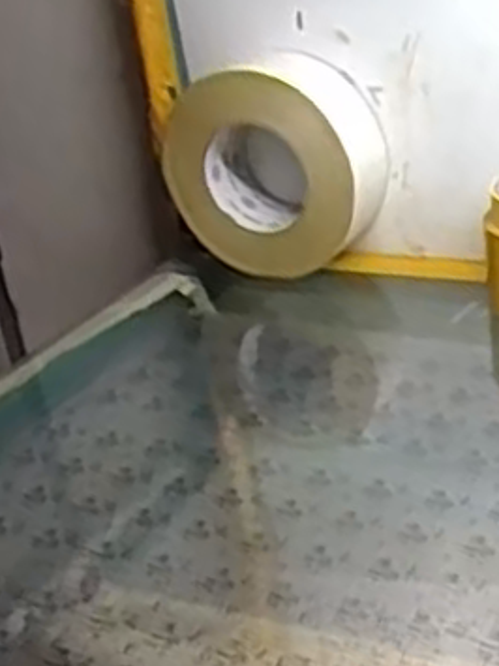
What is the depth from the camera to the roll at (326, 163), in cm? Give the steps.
Edge pixels: (161, 165), (389, 165)
Real span parallel to the image plane: about 15.6 cm
Apparent span = 389 - 161 = 228 px
Focal length: about 1200 px
Distance from the camera = focal length * real span / apparent span = 1200 * 15.6 / 228 = 82.1 cm
